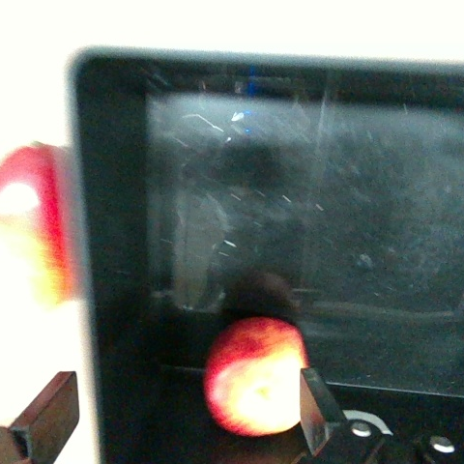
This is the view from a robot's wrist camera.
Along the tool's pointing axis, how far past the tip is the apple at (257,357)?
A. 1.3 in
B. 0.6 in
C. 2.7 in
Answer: C
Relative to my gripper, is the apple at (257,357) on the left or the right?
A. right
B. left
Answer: A
